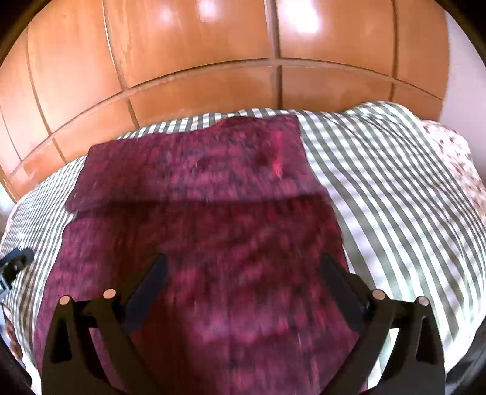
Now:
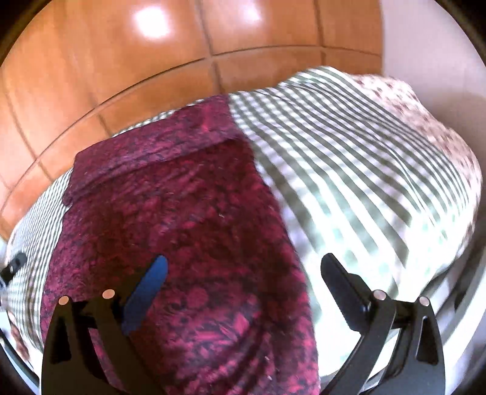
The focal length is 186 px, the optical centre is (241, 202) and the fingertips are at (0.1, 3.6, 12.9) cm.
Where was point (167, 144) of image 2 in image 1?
[216, 179]
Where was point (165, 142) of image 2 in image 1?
[213, 175]
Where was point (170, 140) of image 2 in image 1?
[221, 173]
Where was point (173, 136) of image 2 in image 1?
[226, 168]
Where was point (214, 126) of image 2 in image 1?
[286, 167]
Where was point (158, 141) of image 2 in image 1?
[202, 170]
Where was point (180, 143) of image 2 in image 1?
[236, 182]
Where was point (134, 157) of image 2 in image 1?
[165, 185]
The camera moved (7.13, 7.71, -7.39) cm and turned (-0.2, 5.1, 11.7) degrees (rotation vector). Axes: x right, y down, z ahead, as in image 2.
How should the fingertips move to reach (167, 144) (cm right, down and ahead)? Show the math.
Same point in image 1: (216, 179)
Lens distortion: too large to triangulate
Depth by eye ~ 28.1 cm
Right of the camera ~ -12.2 cm
Down from the camera ~ -9.6 cm
From the fingertips = (right, down, depth) - fingertips = (-12.2, -9.6, 28.1) - (0.1, 3.6, 12.9) = (-12.3, -13.2, 15.2) cm
Between the fingers? no
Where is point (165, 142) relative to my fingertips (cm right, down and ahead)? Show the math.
Same point in image 1: (213, 175)
Lens distortion: too large to triangulate
Depth by eye ~ 28.3 cm
Right of the camera ~ -12.8 cm
Down from the camera ~ -10.0 cm
From the fingertips = (right, down, depth) - fingertips = (-12.8, -10.0, 28.3) - (0.1, 3.6, 12.9) = (-12.9, -13.6, 15.4) cm
Between the fingers? no
